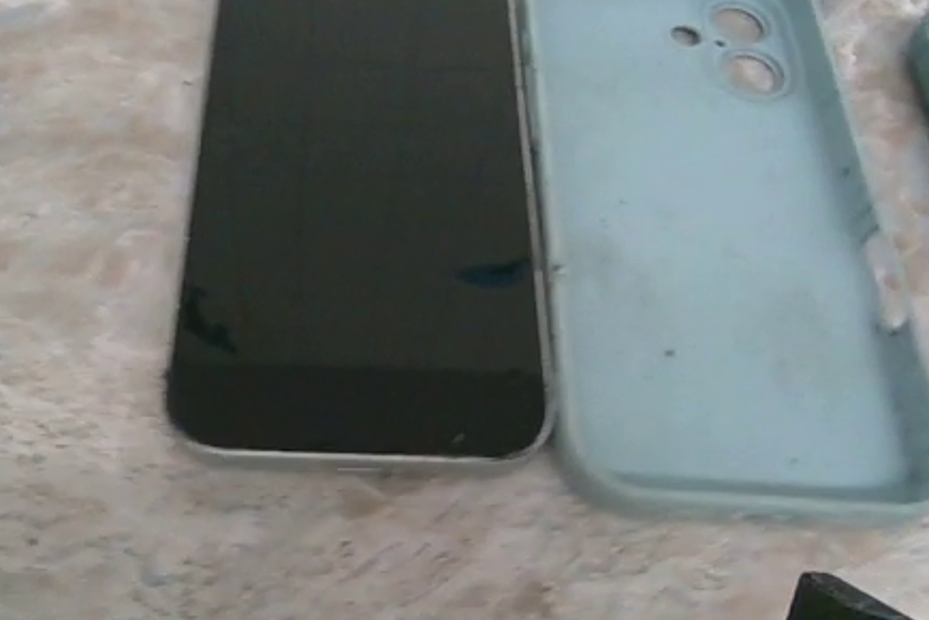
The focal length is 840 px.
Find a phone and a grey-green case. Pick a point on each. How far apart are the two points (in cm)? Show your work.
Phone: pixel (359, 302), depth ≈ 15.9 cm
Grey-green case: pixel (744, 375), depth ≈ 16.3 cm
Difference across the image ≈ 7.6 cm
Depth difference = 16.3 − 15.9 = 0.4 cm
Total distance = √(difference across the image² + depth difference²) = √(7.6² + 0.4²) = 7.6 cm
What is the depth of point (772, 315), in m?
0.170
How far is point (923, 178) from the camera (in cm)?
19.8
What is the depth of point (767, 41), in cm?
20.8
